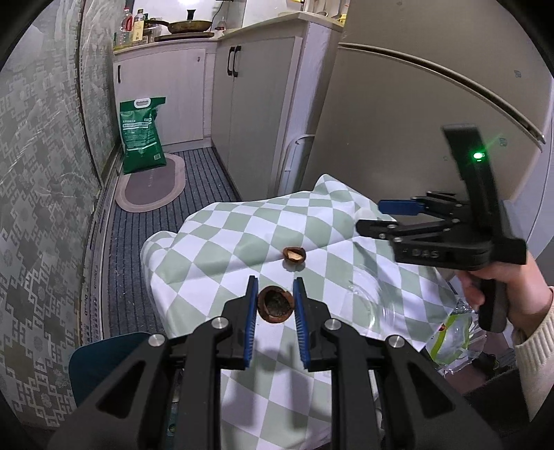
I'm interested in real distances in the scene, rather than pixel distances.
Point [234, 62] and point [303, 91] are 443 millimetres apart.
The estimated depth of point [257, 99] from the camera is 540 millimetres.
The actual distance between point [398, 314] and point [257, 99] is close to 618 millimetres.
